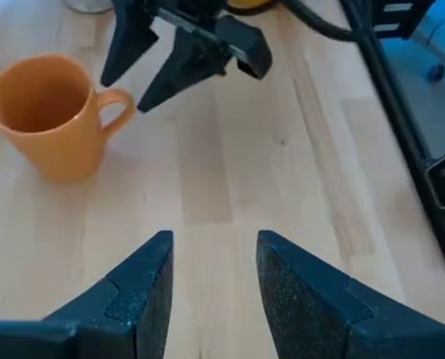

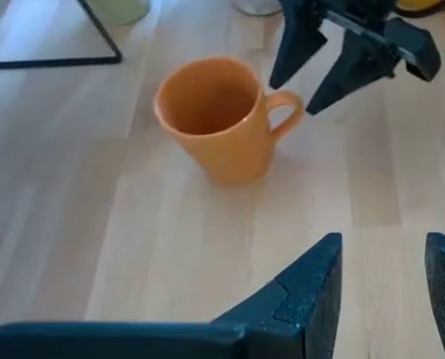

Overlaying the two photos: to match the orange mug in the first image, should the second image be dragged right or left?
Left.
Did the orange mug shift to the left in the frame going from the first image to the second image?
No.
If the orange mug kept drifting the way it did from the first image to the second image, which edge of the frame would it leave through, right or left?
Right.
